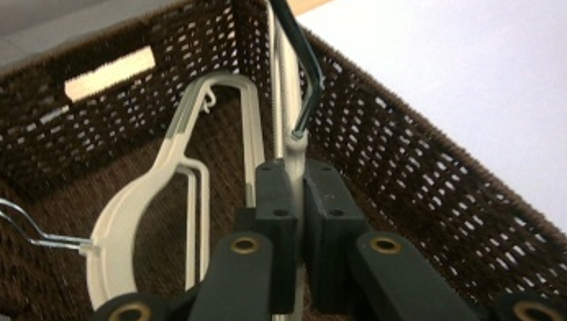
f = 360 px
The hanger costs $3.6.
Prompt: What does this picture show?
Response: A dark gripper is closed around a pale clothes hanger, with another pale hanger nearby, in a brown woven basket.

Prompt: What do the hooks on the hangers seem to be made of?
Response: Shiny metal

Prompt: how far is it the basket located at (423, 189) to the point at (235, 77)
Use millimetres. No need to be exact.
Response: 219

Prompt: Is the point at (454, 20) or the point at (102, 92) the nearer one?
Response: point at (102, 92)

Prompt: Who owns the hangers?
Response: I can't tell from the photo who owns them.

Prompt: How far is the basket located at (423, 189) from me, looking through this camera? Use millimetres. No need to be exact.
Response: 247

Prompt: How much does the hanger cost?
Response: $3.6

